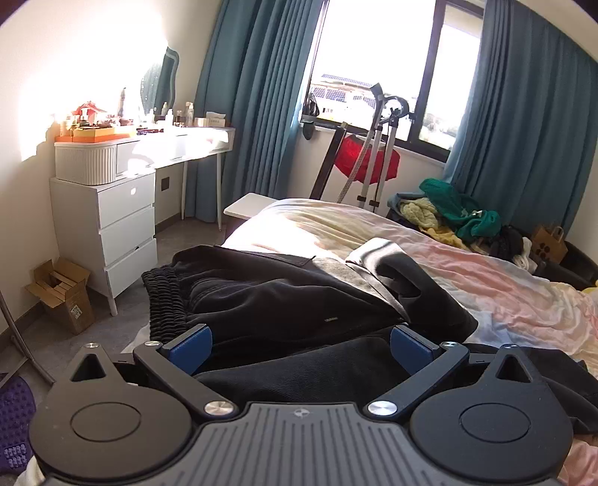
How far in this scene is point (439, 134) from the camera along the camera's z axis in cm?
172.9

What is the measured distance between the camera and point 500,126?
140.0cm

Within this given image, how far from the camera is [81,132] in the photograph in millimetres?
750

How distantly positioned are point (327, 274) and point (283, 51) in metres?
1.797

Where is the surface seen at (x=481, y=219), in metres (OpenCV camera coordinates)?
(1.065, -0.250, 1.406)

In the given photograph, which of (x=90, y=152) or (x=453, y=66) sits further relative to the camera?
(x=453, y=66)

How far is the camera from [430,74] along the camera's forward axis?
1542mm

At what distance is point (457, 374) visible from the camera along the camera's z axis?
0.257 ft

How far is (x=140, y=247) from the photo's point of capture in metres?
1.172

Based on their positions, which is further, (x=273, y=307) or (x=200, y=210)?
(x=200, y=210)

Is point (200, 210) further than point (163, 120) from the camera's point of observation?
Yes

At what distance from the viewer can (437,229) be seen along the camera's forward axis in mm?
1543

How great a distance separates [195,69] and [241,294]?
1.991m

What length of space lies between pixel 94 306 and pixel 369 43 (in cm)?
244.9

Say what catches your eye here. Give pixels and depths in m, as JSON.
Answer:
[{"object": "ribbed elastic waistband", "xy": [164, 299], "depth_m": 0.340}, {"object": "cardboard box", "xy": [63, 291], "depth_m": 0.871}, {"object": "black garment", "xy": [284, 296], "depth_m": 0.356}, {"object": "desk", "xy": [187, 141], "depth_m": 1.291}]

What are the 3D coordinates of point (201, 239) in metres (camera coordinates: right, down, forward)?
(-0.714, -0.153, 1.905)

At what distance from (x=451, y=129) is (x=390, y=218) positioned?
35.09 inches

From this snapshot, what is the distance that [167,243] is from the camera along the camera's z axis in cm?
177.3
